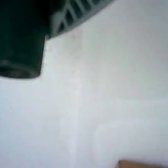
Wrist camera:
Q: Estimate depth: the spot at (x=4, y=21). Round it.
A: about 5 cm
Q: Please estimate how far the spot at (x=2, y=20) lies from the spot at (x=4, y=52). Round it.
A: about 1 cm
Q: How far is the spot at (x=18, y=38) from where the picture was taken? Round it.
A: about 5 cm
Q: Compute the depth of the spot at (x=4, y=52) in camera coordinates. Round it.
A: about 5 cm
Q: Please tell me the depth of the spot at (x=2, y=20) as seen from the camera. Round it.
A: about 5 cm
